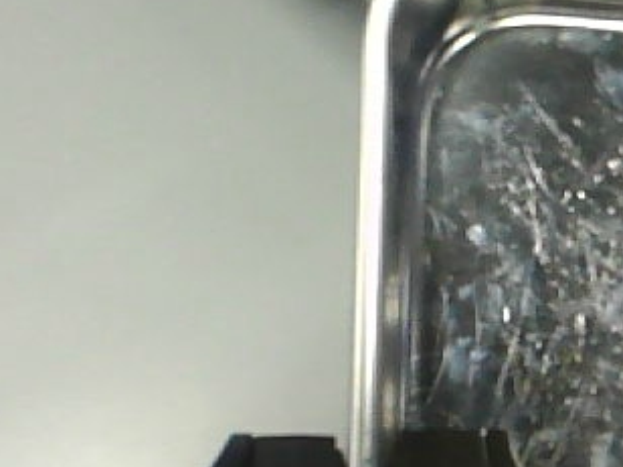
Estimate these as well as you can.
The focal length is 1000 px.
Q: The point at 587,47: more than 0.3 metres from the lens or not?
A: no
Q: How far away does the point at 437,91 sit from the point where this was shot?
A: around 0.172 metres
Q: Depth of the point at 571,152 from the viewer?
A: around 0.162 metres
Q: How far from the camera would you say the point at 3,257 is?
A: around 1.119 metres
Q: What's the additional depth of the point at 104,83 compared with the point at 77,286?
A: around 0.233 metres
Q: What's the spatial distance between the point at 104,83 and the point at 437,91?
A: around 1.346 metres
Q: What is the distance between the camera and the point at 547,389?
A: around 0.158 metres
